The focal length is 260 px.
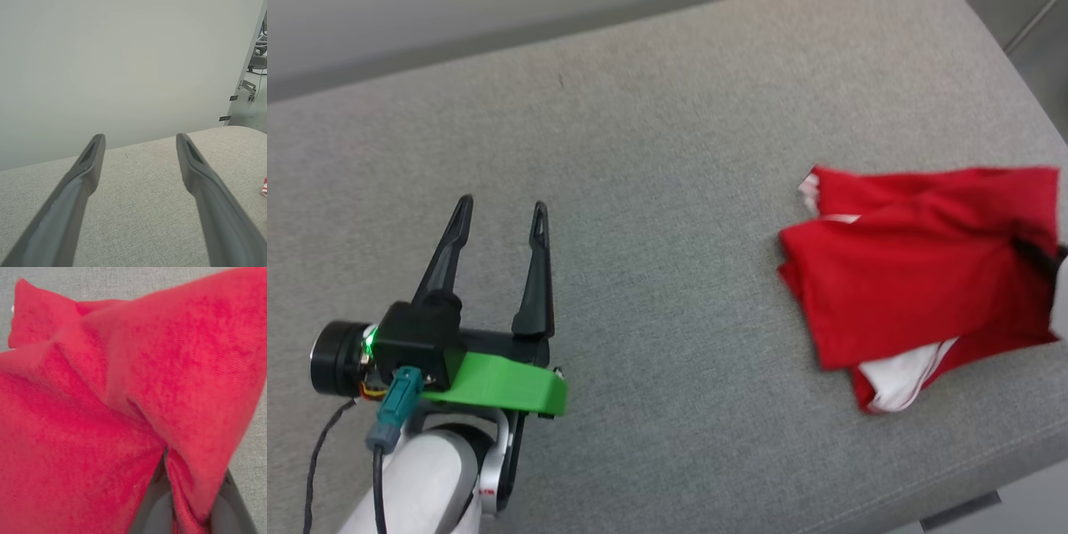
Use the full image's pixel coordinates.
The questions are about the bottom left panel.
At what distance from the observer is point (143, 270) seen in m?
0.222

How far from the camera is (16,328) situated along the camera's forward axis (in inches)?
8.48

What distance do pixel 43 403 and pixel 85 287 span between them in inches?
4.28

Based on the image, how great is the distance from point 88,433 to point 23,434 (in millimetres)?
46

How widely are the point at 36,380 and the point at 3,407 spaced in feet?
0.112

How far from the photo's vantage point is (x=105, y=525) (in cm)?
14.7

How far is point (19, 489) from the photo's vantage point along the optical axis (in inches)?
6.70

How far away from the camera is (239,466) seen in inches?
6.57

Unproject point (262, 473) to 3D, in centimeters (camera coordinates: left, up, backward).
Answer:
(-9.0, -5.1, -16.4)

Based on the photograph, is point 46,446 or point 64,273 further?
point 64,273

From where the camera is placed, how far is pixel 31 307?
0.214 meters

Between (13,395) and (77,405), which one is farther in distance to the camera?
(13,395)

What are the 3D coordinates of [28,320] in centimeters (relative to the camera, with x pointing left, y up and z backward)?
(7.7, 5.9, -21.2)

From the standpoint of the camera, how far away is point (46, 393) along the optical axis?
0.553 ft

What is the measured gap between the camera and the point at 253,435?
0.561ft

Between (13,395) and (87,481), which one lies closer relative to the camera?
(87,481)

